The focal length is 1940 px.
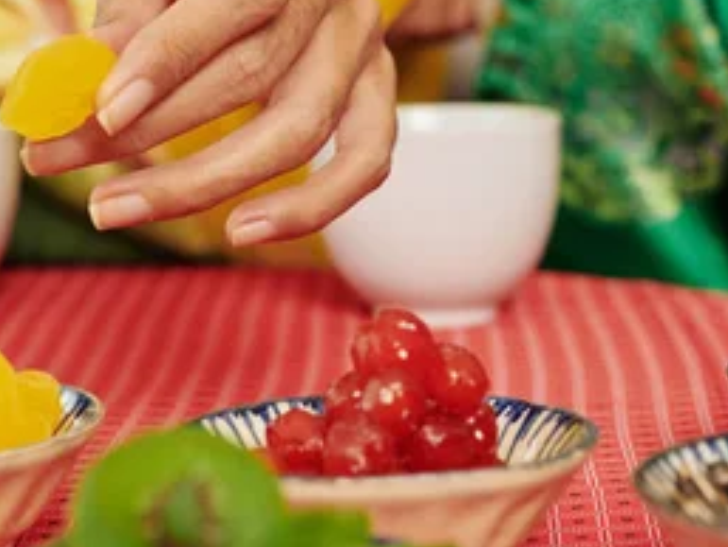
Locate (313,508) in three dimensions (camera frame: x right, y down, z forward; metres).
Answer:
(-0.01, 0.06, 0.52)

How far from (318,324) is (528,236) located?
0.13 meters

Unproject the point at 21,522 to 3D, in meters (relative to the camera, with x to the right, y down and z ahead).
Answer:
(-0.12, 0.09, 0.68)

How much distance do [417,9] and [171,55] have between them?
103 cm

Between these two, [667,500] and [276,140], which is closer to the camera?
[667,500]

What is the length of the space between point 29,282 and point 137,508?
84 cm

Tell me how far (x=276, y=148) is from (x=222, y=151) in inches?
1.2

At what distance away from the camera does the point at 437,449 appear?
649mm

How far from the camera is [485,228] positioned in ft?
3.61

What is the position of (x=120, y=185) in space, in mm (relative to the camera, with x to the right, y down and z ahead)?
(-106, -38, 840)

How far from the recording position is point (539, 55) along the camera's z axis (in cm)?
170

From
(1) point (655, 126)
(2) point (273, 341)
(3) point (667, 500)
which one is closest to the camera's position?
(3) point (667, 500)

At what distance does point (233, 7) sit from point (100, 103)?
0.29ft

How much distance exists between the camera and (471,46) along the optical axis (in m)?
1.91

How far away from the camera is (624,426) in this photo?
0.87m

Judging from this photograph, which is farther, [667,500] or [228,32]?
[228,32]

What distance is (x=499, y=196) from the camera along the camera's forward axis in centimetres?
111

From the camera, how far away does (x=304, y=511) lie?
51 cm

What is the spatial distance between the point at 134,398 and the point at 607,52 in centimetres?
80

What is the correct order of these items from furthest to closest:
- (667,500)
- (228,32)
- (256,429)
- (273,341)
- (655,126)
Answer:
(655,126) → (273,341) → (228,32) → (256,429) → (667,500)

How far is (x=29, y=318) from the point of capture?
1.16m

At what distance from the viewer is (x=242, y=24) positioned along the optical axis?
2.86 ft

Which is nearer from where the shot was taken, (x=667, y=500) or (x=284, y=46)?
(x=667, y=500)
